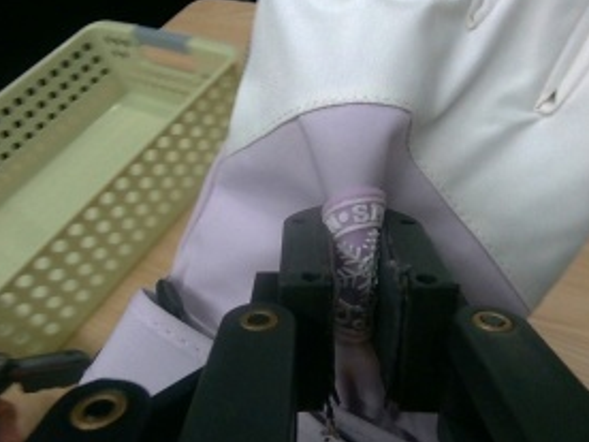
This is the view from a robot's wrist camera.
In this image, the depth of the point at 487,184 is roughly 11 cm.
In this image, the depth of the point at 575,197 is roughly 11 cm.
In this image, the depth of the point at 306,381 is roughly 8 cm.
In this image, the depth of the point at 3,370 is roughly 25 cm.
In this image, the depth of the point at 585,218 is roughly 11 cm.
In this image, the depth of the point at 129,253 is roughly 36 cm.
